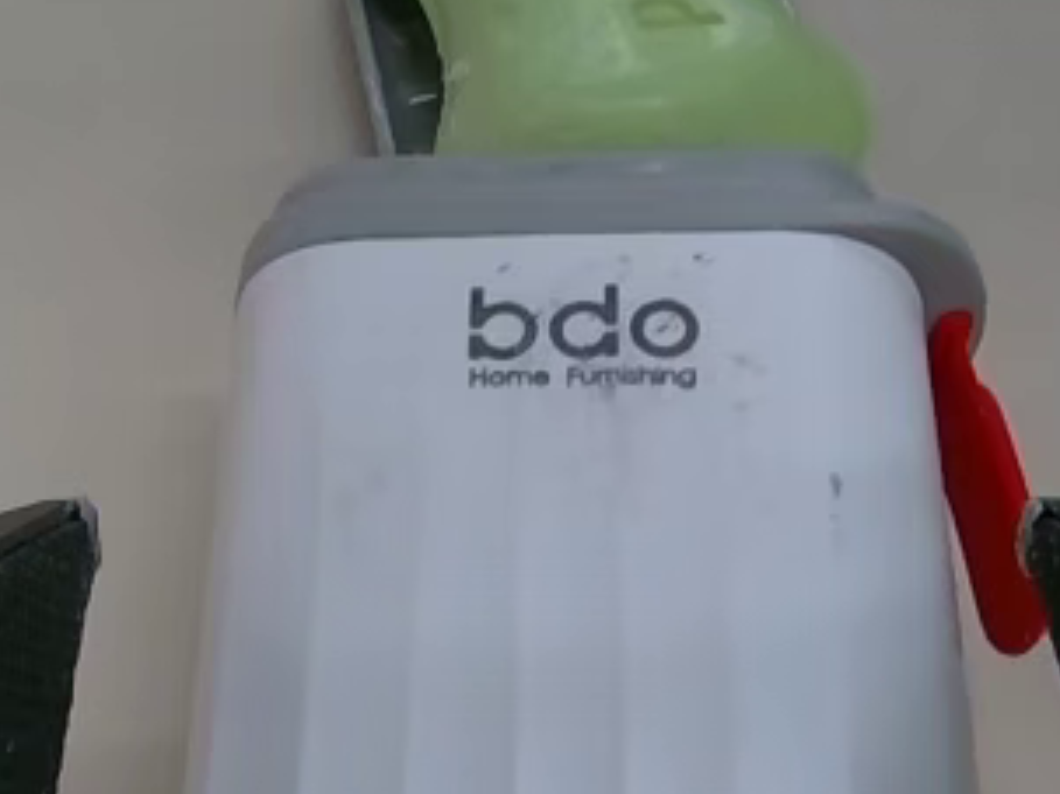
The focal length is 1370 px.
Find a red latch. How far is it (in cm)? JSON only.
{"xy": [984, 480], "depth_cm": 12.3}
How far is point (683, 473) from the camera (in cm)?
10.7
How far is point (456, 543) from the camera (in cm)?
10.6
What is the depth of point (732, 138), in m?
0.14
